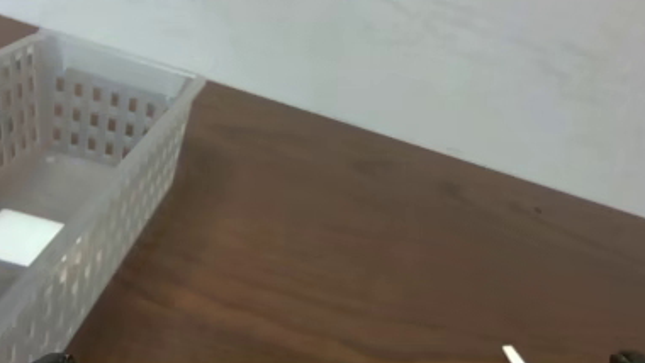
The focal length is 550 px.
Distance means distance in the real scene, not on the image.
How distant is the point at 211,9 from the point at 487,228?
0.36 m

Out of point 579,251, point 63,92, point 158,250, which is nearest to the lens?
point 158,250

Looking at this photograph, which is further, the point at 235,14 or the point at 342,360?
the point at 235,14

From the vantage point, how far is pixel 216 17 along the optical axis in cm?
58.3

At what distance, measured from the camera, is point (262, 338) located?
326mm

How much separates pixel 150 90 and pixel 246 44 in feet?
0.74

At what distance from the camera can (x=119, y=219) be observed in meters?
0.30

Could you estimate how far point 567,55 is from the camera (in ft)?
1.82

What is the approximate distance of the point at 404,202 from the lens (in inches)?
20.12

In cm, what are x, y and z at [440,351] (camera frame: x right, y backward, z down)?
(7.7, -35.5, 11.1)

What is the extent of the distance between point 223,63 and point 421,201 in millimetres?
264

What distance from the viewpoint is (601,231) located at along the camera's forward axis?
0.57 meters

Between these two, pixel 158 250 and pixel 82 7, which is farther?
pixel 82 7

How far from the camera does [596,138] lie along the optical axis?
591 millimetres

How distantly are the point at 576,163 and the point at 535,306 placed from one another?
9.68 inches

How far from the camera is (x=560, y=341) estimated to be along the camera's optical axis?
15.66 inches

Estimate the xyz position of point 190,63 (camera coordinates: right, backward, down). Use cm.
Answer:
(-14.4, -61.2, -13.0)

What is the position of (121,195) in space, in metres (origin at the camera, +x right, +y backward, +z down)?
(-0.104, -0.286, 0.008)

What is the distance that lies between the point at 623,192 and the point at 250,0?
18.23 inches

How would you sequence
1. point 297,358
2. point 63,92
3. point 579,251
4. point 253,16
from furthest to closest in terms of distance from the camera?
point 253,16
point 579,251
point 63,92
point 297,358

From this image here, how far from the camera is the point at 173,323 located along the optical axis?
318 mm

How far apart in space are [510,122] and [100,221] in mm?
461

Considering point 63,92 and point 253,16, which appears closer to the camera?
point 63,92
